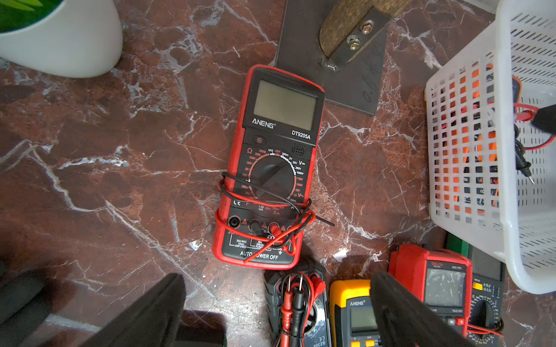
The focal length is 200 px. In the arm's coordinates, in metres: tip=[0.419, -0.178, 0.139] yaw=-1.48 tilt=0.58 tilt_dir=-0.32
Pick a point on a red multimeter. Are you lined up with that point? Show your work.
Red multimeter: at (271, 168)
Going straight down, the gripper lands at: (254, 239)
Offset right in the image ≈ 0.018 m
Offset up in the image ≈ 0.060 m
Image right, in the arm's axes = (cos(yaw), sin(yaw)) = (cos(-1.48), sin(-1.48)) = (0.091, -0.996)
Image up, in the arm's axes = (-sin(yaw), cos(yaw)) = (0.996, 0.091)
Move = offset right × image right + offset up × image up = 0.018 × (0.091, -0.996) + 0.060 × (0.996, 0.091) = (0.061, -0.012) m
New position = tip + move = (0.419, -0.178) + (0.061, -0.012) = (0.480, -0.190) m
Distance to move = √(0.061² + (-0.012)²) = 0.062 m
Lined up (within 0.02 m)? 0.062 ≥ 0.02, so no
